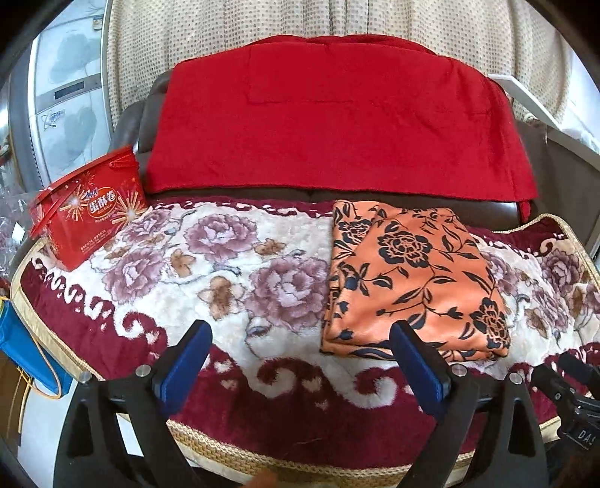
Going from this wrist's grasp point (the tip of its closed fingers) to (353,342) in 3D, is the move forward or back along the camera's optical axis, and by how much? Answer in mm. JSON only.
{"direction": "forward", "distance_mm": 66}

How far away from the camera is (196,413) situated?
18.5 centimetres

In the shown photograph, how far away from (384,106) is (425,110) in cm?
11.6

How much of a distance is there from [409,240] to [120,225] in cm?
62.3

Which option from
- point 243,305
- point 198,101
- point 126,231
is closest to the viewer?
point 243,305

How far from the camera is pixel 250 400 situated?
0.20m

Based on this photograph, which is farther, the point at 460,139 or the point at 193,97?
the point at 193,97

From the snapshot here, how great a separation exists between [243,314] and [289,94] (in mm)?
561

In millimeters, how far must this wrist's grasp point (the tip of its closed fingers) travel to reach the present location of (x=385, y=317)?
112

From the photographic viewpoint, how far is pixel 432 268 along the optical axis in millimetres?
248

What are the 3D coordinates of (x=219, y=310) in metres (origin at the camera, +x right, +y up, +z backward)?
(-0.105, -0.071, -0.288)

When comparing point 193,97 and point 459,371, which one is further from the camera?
point 193,97

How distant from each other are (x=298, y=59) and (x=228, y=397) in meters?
0.79

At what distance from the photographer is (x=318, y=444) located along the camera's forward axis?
0.527 ft

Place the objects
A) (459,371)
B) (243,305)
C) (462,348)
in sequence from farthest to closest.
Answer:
1. (243,305)
2. (462,348)
3. (459,371)

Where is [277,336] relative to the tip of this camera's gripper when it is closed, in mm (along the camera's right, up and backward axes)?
(-25, -60, -129)

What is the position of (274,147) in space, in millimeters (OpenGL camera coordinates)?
(-62, 276, -537)

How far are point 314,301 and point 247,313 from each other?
0.294 feet

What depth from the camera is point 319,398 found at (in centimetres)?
19.4

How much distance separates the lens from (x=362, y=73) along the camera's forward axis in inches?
18.39

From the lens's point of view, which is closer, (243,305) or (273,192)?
(243,305)

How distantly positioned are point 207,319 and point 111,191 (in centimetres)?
43.0

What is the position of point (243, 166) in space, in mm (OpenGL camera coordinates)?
(-142, 231, -552)

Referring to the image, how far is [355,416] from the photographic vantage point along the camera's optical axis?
0.573 ft

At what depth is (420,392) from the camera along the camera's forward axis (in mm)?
72

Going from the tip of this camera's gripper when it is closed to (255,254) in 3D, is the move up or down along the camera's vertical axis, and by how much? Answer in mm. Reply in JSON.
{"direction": "up", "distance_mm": 38}

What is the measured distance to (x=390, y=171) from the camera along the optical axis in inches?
19.64
